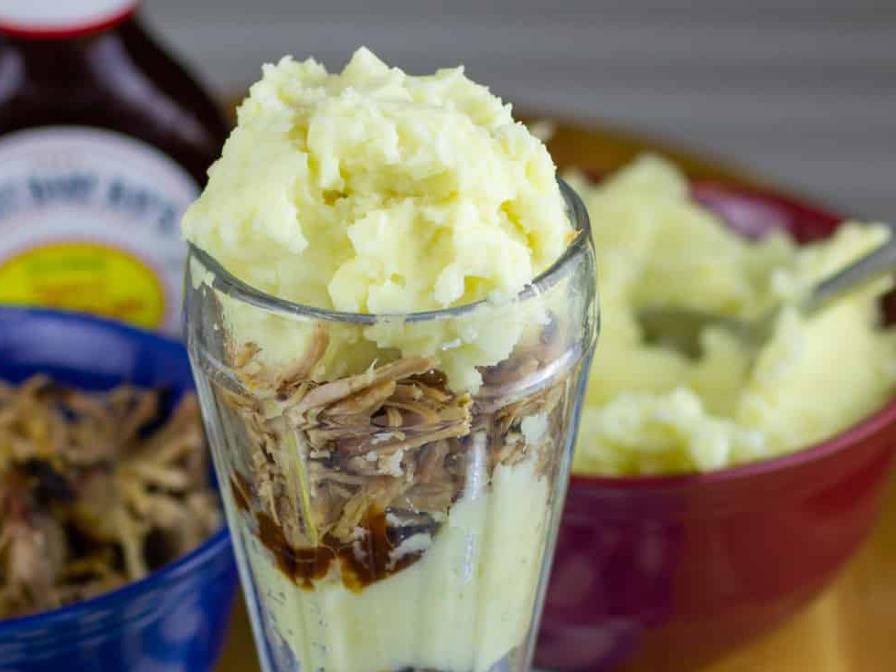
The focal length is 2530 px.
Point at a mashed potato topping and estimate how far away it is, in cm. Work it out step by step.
Location: (381, 209)
Endpoints: (210, 170), (562, 249)
Apparent span = sqrt((562 - 210)^2 + (249 - 170)^2) = 361 px
Physical span: about 6.7 cm
Depth = focal length * physical span / apparent span = 2530 * 6.7 / 361 = 47.0 cm
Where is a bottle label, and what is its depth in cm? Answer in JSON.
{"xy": [58, 227], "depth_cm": 69.8}
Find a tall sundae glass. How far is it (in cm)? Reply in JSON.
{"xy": [392, 631], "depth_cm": 50.9}
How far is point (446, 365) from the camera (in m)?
0.470
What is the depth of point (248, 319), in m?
0.478
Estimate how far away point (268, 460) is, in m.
0.494
